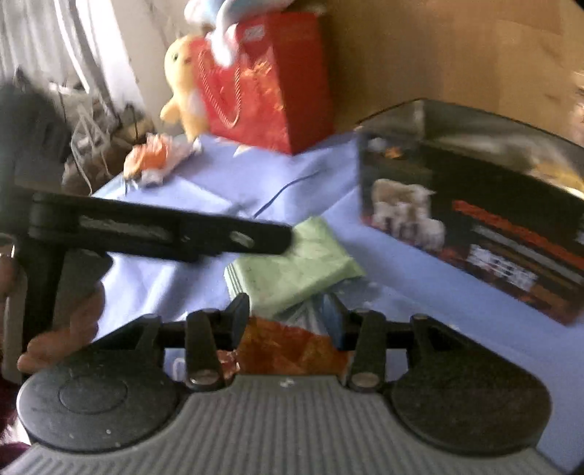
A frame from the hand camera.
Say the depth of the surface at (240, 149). 15.3 inches
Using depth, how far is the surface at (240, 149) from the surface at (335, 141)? 5.5 inches
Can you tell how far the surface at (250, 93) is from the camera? 13.2 inches
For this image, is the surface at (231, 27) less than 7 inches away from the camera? no
